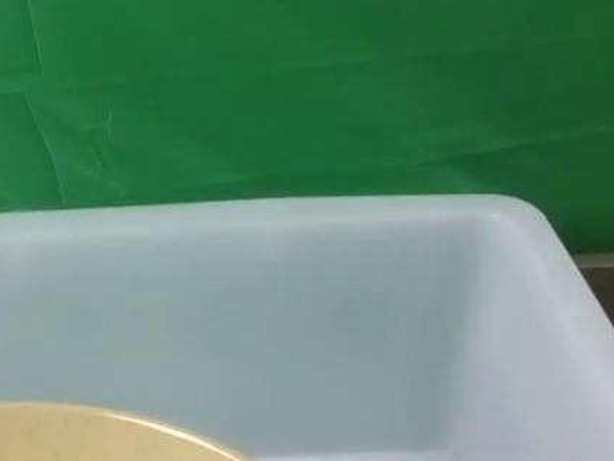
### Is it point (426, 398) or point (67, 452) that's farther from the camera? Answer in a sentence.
Point (426, 398) is further.

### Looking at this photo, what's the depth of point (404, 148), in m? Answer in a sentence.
The camera is 0.728 m from point (404, 148).

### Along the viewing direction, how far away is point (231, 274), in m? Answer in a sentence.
I'd say 0.673 m.

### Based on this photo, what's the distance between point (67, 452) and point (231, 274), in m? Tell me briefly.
Looks like 0.263 m.

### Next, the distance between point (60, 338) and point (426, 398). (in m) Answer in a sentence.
I'd say 0.198 m.

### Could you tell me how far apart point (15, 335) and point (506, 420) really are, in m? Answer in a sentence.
I'd say 0.251 m.

